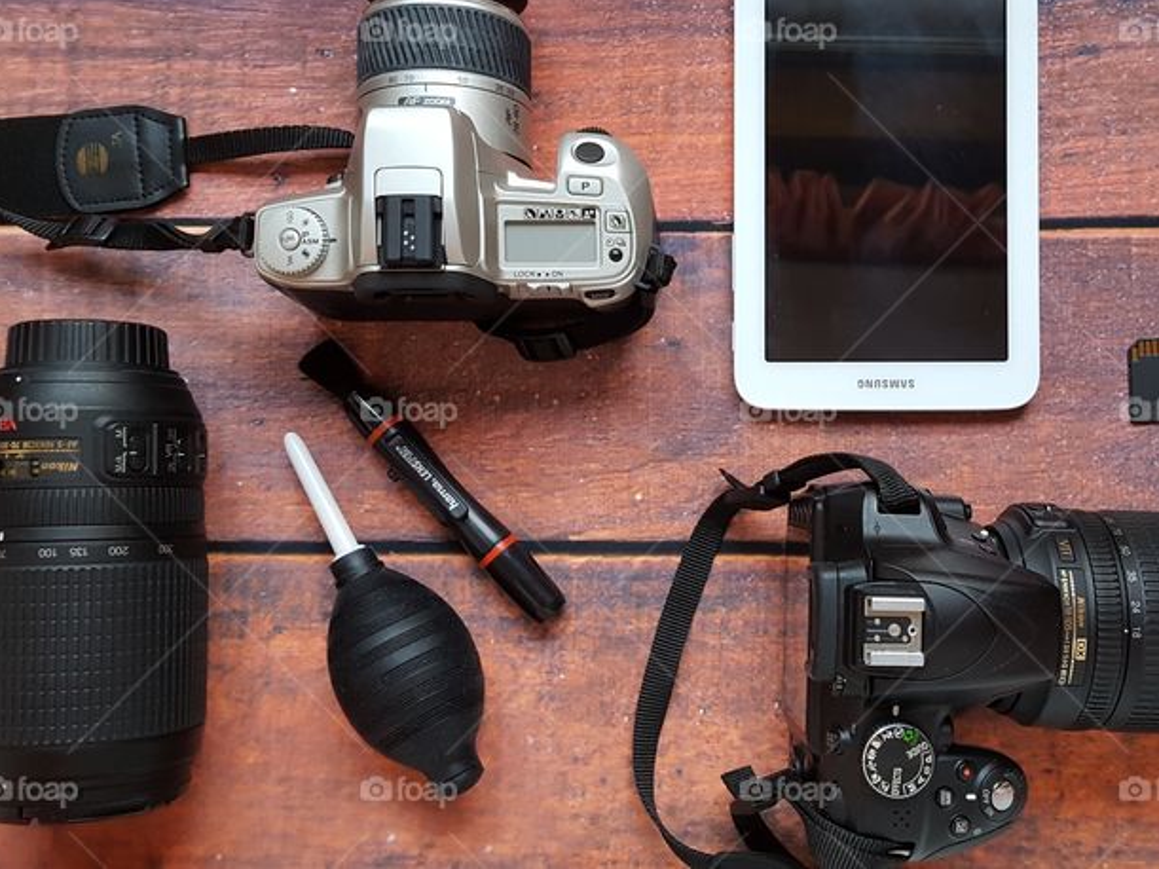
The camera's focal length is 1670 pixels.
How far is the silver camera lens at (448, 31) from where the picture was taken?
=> 0.567 meters.
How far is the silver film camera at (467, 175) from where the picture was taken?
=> 0.551 meters.
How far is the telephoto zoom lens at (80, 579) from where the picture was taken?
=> 0.547 meters.
